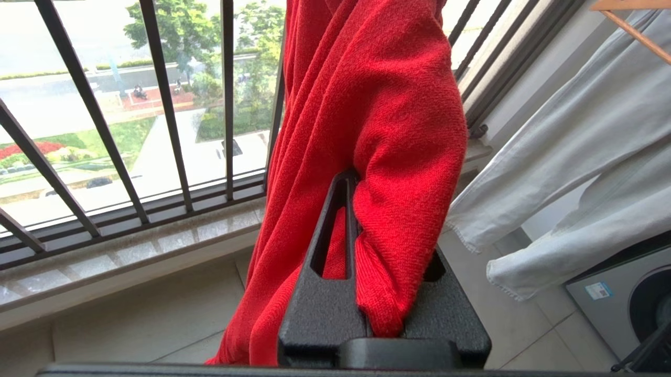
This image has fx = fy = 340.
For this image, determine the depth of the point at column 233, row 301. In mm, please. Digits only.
1230
